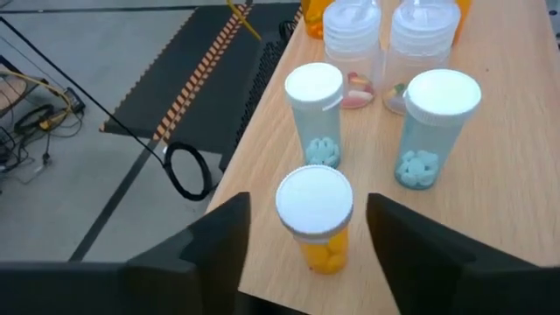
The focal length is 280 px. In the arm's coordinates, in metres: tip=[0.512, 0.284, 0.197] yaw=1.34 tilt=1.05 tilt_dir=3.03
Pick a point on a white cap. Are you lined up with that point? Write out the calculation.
White cap: pixel (313, 192)
Going straight down, the gripper lands at: (308, 209)
Offset right in the picture: about 0.004 m
Offset up in the picture: about -0.004 m
Picture right, in the arm's axes = (cos(yaw), sin(yaw)) = (cos(1.34), sin(1.34)) = (0.229, 0.973)
Picture up, in the arm's axes = (-sin(yaw), cos(yaw)) = (-0.973, 0.229)
Move = offset right * picture right + offset up * picture up = 0.004 * (0.229, 0.973) + (-0.004) * (-0.973, 0.229) = (0.005, 0.003) m
Target = tip + move = (0.512, 0.284) + (0.005, 0.003) = (0.517, 0.287) m
Distance to move = sqrt(0.005^2 + 0.003^2) = 0.006 m
Lined up (within 0.02 m)? 0.006 < 0.02, so yes
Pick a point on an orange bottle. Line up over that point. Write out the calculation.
Orange bottle: pixel (313, 21)
Going straight down, the gripper lands at: (308, 209)
Offset right in the picture: about 0.013 m
Offset up in the picture: about 0.189 m
Picture right, in the arm's axes = (cos(yaw), sin(yaw)) = (cos(1.34), sin(1.34)) = (0.229, 0.973)
Picture up, in the arm's axes = (-sin(yaw), cos(yaw)) = (-0.973, 0.229)
Move = offset right * picture right + offset up * picture up = 0.013 * (0.229, 0.973) + 0.189 * (-0.973, 0.229) = (-0.181, 0.056) m
Target = tip + move = (0.512, 0.284) + (-0.181, 0.056) = (0.331, 0.340) m
Distance to move = sqrt((-0.181)^2 + 0.056^2) = 0.189 m
Already lined up (within 0.02 m)? 0.189 >= 0.02, so no
